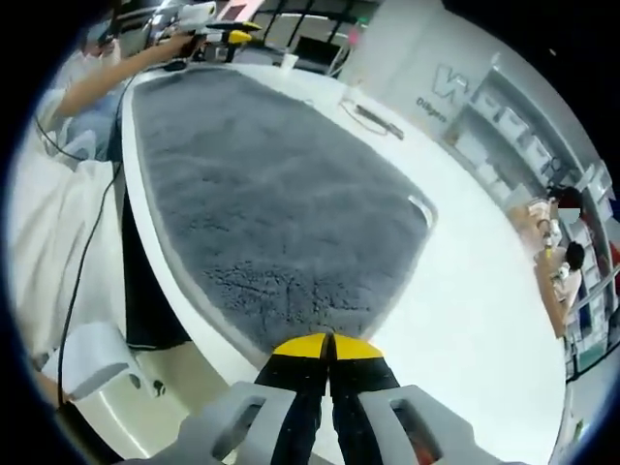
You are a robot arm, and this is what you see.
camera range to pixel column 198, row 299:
0.102 meters.
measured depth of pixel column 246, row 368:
0.092 meters.
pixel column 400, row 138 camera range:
0.500 meters.
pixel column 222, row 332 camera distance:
0.098 meters.
